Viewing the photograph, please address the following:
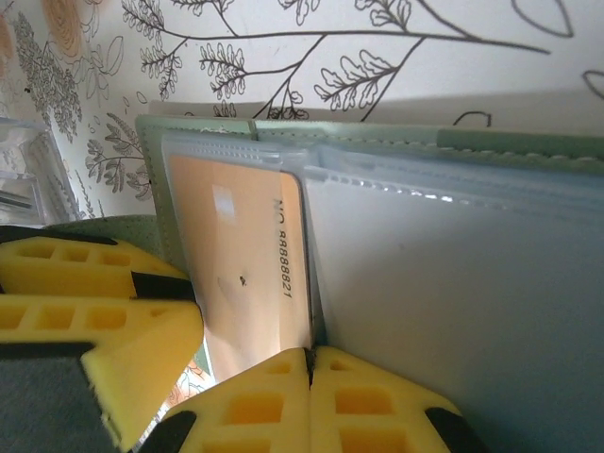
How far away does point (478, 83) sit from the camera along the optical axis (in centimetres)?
5.5

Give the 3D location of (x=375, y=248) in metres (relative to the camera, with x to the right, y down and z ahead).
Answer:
(0.013, 0.004, 0.070)

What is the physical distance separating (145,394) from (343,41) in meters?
0.103

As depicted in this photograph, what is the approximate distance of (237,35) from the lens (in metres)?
0.086

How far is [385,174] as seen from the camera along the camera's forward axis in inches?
2.53

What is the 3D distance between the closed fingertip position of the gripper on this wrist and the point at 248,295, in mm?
24

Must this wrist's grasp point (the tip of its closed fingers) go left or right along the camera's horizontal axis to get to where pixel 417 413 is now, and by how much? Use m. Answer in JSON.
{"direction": "right", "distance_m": 0.018}

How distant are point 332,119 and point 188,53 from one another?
53mm

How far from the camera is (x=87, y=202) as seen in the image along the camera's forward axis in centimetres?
20.6

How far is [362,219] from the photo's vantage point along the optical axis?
0.228ft

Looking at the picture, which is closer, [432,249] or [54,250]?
[432,249]

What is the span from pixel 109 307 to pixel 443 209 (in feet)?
0.308

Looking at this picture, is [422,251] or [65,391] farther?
[65,391]

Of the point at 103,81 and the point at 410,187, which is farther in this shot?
the point at 103,81

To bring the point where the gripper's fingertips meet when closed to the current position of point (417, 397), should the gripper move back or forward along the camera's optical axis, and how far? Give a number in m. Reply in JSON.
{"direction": "back", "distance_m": 0.028}

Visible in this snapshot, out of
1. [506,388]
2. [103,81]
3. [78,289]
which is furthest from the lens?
[103,81]

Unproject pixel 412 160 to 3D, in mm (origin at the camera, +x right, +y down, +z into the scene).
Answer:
(18, -11, 60)

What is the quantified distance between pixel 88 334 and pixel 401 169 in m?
0.086

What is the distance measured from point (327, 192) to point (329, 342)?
0.037m

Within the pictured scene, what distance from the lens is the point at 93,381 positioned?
0.088 meters

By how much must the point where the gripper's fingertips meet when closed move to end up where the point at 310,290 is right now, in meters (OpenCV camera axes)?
(0.000, -0.021, -0.010)

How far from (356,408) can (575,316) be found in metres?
0.041

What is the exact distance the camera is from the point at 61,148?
8.19 inches

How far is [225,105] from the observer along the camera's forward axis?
3.83 inches

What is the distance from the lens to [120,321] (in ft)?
0.346

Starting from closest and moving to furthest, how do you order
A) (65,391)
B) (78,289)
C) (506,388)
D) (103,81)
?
(506,388)
(65,391)
(78,289)
(103,81)

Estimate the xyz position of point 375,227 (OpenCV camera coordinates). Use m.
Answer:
(0.013, 0.000, 0.068)
